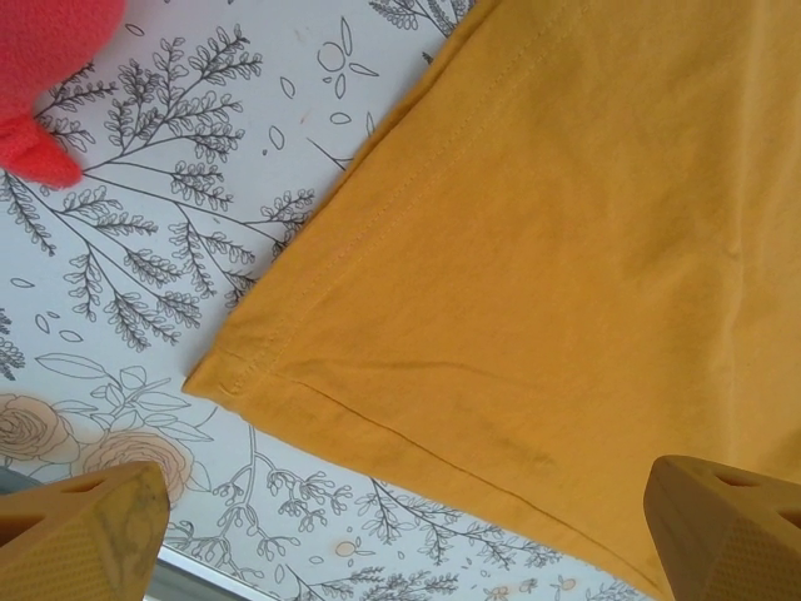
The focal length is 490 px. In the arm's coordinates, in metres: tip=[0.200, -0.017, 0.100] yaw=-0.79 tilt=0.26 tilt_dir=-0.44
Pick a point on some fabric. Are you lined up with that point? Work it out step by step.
Fabric: pixel (538, 297)
Where the gripper would land: (340, 310)
Gap right in the picture: about 0.079 m
Gap up in the picture: about -0.003 m
Picture right, in the arm's axes = (cos(yaw), sin(yaw)) = (cos(-0.79), sin(-0.79)) = (0.704, -0.710)
Picture up, in the arm's axes = (-sin(yaw), cos(yaw)) = (0.710, 0.704)
Move = gap right * picture right + gap up * picture up = 0.079 * (0.704, -0.710) + (-0.003) * (0.710, 0.704) = (0.053, -0.058) m
New position = tip + move = (0.200, -0.017) + (0.053, -0.058) = (0.253, -0.075) m
Length of the move = sqrt(0.053^2 + (-0.058)^2) = 0.079 m
Lined up (within 0.02 m)? 0.079 >= 0.02, so no
